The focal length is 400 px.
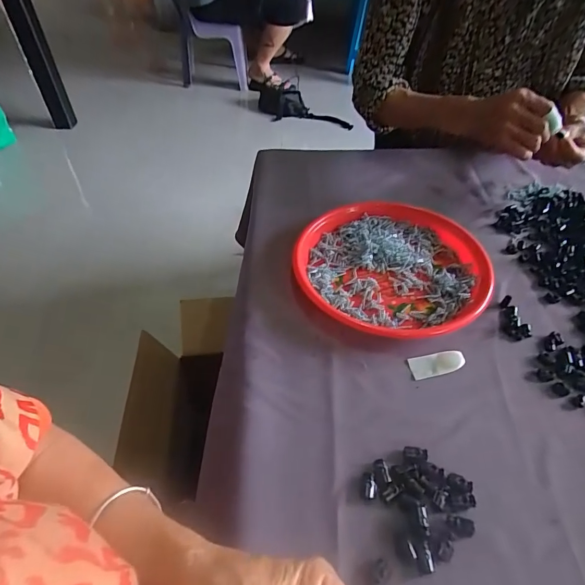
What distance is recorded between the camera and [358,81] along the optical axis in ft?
2.241

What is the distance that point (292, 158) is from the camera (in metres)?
0.736

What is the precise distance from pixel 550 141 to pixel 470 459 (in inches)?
16.70

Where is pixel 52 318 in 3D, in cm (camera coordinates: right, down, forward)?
(-75.5, 8.3, 127.0)

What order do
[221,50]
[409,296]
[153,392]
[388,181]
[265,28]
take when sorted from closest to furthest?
[409,296], [388,181], [153,392], [265,28], [221,50]

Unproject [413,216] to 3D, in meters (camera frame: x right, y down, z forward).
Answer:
(0.171, -0.108, 0.572)

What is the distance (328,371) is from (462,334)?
15.6 cm

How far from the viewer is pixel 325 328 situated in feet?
1.521

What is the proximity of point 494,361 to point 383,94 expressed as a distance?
45.4cm

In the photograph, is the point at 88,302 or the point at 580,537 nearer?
the point at 580,537

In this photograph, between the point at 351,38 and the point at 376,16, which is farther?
the point at 351,38

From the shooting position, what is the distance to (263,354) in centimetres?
44.3

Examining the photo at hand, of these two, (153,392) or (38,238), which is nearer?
(153,392)

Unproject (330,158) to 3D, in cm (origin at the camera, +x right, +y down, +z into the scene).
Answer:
(6.7, -23.9, 71.9)

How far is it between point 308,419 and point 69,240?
6.272ft

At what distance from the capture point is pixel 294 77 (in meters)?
2.007

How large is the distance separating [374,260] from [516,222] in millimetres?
228

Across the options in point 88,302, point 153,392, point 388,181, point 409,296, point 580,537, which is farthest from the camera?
point 88,302

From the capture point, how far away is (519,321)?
1.521 ft

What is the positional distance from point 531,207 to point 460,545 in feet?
1.585

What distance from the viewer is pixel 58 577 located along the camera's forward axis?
0.629 feet

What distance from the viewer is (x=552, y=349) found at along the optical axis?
0.437 meters

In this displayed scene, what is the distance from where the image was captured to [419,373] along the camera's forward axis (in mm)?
423
